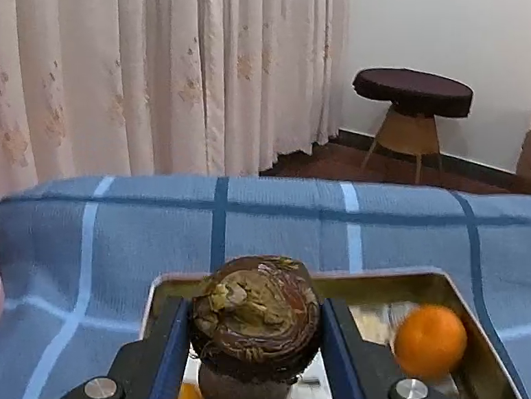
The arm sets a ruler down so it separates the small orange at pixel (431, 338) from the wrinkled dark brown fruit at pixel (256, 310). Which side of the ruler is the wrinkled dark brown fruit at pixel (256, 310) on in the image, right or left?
left

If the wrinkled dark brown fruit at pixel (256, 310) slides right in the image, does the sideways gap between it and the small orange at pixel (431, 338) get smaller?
yes

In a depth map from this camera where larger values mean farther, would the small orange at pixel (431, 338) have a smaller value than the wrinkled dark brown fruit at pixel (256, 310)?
no

